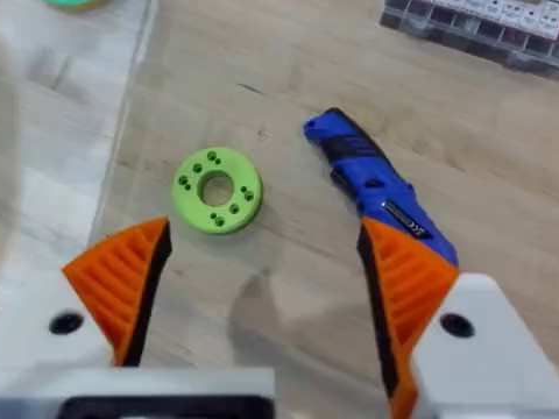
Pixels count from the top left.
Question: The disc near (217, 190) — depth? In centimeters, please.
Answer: about 43.8 centimeters

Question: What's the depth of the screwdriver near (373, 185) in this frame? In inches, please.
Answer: about 15.6 inches

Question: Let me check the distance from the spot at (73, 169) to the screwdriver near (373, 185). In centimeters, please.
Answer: about 31.6 centimeters

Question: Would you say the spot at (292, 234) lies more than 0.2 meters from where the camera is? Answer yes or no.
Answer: yes

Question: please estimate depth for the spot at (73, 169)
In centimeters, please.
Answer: about 45.2 centimeters

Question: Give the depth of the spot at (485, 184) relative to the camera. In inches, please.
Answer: about 17.0 inches

